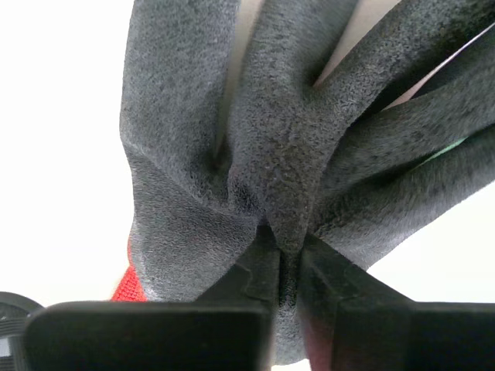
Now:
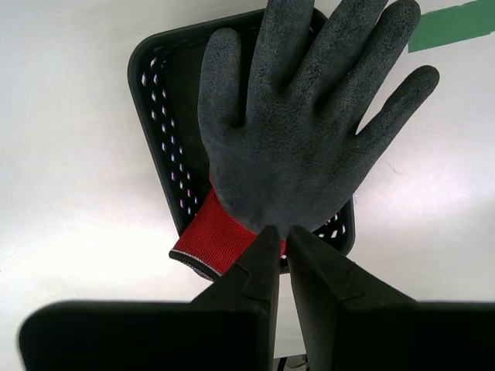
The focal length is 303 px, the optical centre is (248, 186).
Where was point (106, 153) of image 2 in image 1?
out of view
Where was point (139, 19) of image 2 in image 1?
out of view
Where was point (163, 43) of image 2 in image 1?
out of view
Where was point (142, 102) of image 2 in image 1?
out of view
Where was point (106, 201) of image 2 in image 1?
out of view
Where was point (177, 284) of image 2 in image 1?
out of view
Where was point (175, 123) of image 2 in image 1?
out of view
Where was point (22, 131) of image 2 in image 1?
out of view
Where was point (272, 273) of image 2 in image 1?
on the gripper
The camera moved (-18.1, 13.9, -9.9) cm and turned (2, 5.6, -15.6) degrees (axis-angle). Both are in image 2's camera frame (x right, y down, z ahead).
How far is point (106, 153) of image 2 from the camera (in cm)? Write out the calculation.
Same point in image 1: out of view, so can't triangulate
Estimated depth: about 26.4 cm
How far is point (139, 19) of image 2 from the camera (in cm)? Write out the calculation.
Same point in image 1: out of view, so can't triangulate
Estimated depth: about 22.5 cm
